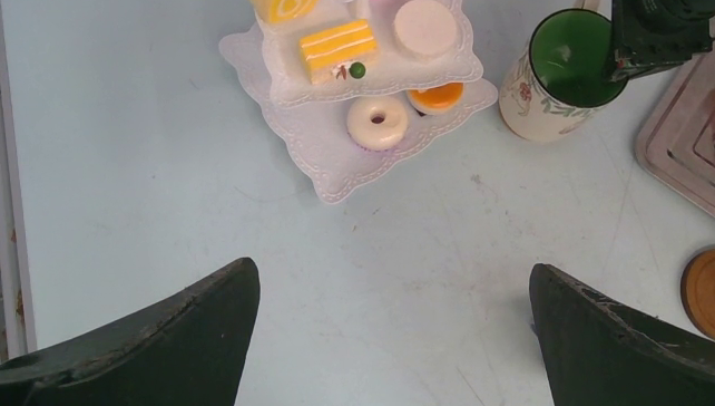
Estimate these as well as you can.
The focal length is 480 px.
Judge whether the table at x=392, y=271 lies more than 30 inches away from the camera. No
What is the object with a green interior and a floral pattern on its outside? A mug
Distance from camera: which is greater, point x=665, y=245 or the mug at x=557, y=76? point x=665, y=245
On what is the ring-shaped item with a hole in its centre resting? It is resting on the lower scalloped white tray.
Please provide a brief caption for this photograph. Toy desserts and a mug on a table
